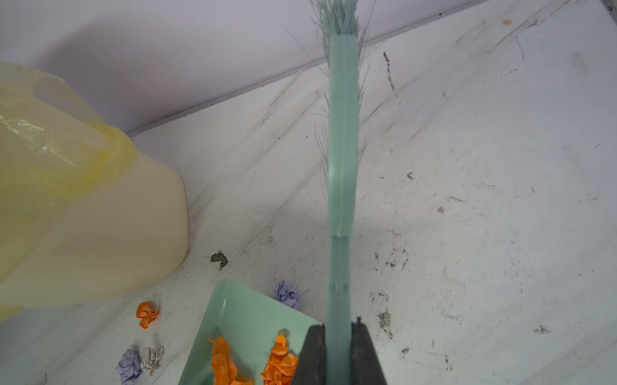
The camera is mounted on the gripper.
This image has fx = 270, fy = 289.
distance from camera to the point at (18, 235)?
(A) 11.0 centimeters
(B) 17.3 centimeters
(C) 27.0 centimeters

(C) 27.0 centimeters

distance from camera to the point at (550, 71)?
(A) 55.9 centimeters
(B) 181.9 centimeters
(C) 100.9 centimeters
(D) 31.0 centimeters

(D) 31.0 centimeters

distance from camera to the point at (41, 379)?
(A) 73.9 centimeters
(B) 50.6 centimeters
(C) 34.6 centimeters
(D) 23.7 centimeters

(B) 50.6 centimeters

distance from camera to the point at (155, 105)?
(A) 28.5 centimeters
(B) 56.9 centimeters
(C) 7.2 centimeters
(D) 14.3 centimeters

(B) 56.9 centimeters

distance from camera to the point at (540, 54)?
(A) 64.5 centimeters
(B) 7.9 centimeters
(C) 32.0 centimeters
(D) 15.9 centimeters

(C) 32.0 centimeters

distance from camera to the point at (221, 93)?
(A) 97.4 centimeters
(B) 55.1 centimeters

(B) 55.1 centimeters

